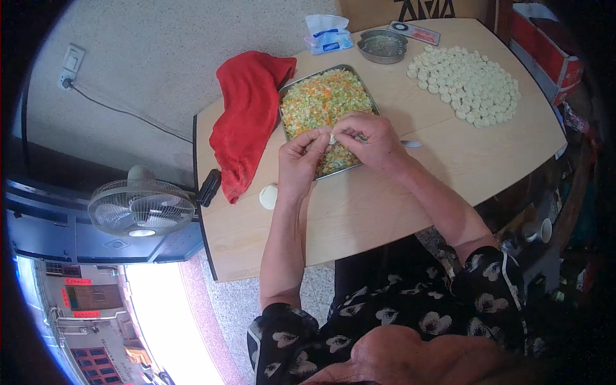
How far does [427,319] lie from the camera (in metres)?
0.21

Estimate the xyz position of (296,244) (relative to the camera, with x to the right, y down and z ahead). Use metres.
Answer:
(-0.022, 0.099, 0.360)

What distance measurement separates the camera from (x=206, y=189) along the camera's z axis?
49.3cm

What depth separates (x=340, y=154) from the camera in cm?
39.3

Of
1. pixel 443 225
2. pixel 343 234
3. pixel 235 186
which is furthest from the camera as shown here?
pixel 235 186

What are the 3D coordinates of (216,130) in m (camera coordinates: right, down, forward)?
(-0.259, -0.172, 0.501)

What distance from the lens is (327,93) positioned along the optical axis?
35.0 centimetres

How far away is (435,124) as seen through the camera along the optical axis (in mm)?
345

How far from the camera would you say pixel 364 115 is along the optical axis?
0.26 meters

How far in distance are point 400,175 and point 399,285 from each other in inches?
11.42

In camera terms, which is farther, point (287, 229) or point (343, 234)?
point (343, 234)

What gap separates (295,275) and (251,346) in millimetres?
170

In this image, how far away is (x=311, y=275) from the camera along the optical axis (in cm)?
110.1

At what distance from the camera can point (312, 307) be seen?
3.541 ft

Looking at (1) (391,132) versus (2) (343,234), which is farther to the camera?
(2) (343,234)

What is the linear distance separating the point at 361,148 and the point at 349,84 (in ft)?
0.64

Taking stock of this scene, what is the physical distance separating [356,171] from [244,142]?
271 millimetres

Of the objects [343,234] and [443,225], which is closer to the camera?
[443,225]

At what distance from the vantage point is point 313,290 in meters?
1.09

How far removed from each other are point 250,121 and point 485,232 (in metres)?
0.56

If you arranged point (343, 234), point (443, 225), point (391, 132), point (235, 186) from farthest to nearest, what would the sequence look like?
point (235, 186), point (343, 234), point (443, 225), point (391, 132)

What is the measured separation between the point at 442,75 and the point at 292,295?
23.65 inches

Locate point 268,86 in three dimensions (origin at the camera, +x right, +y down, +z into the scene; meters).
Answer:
(-0.097, -0.255, 0.425)
